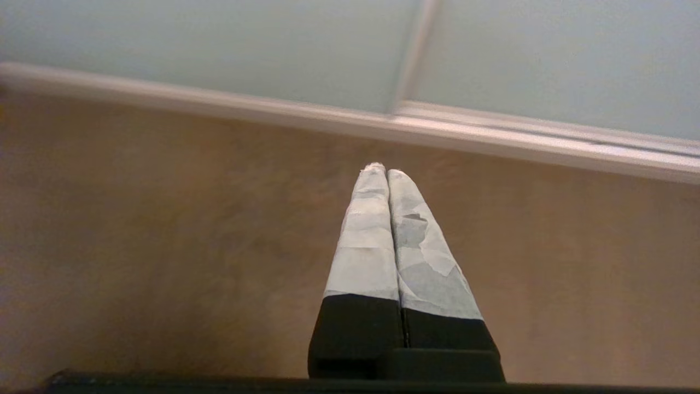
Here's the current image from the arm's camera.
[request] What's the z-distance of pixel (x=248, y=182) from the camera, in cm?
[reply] approx. 79.8 cm
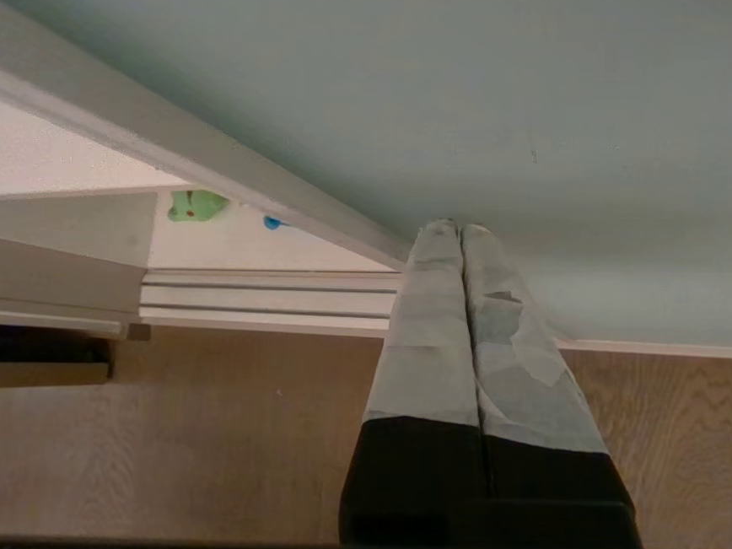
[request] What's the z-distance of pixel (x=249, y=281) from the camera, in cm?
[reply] approx. 101.2 cm
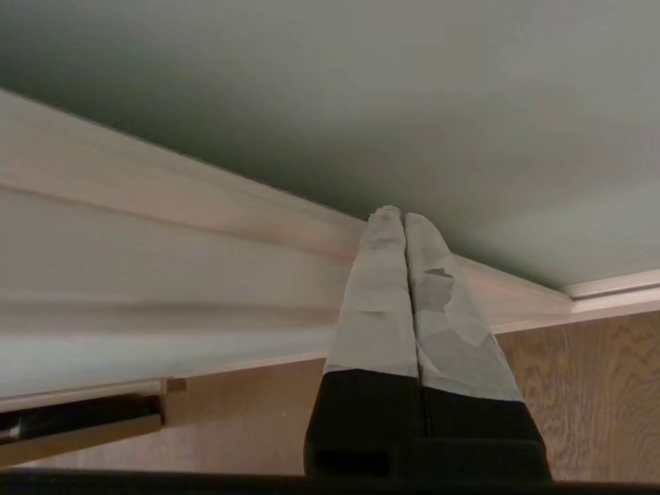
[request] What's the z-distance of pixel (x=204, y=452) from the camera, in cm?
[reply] approx. 111.9 cm
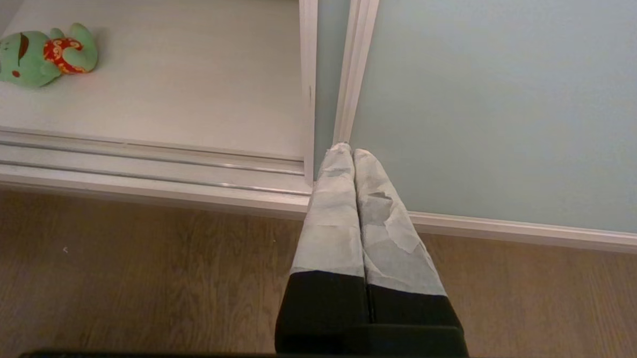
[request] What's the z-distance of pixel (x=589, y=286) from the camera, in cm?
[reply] approx. 72.7 cm
